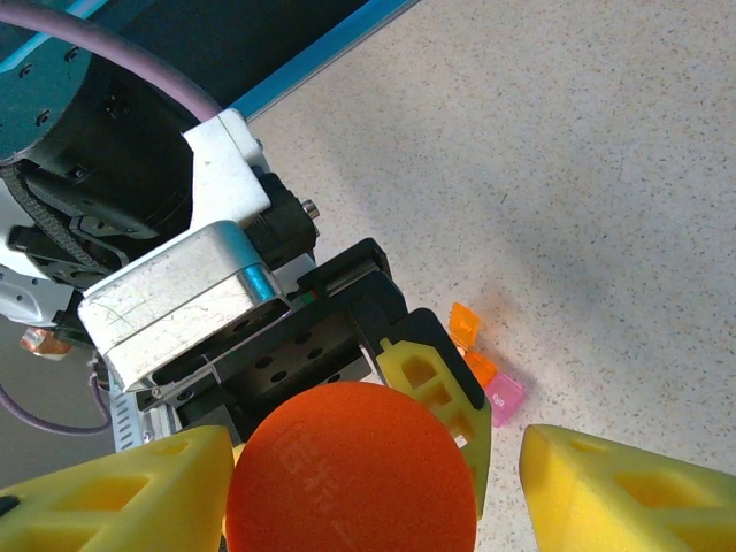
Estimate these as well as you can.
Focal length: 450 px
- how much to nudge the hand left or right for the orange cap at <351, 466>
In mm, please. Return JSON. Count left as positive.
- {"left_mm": 5}
